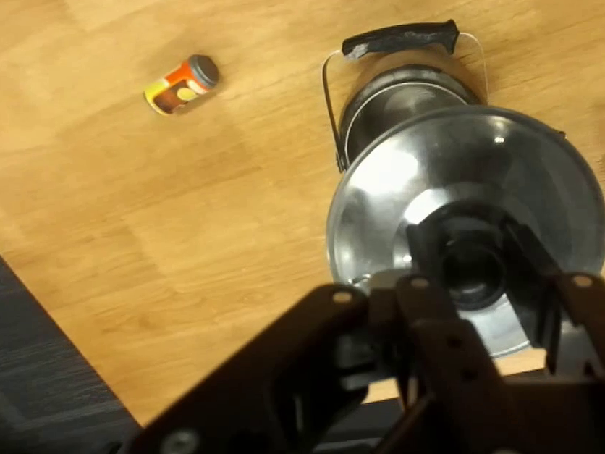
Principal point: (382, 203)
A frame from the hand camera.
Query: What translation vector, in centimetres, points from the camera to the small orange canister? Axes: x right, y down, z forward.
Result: [-15.1, -8.8, 40.7]
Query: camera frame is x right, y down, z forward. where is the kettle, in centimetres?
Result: [0.0, -6.2, 35.5]
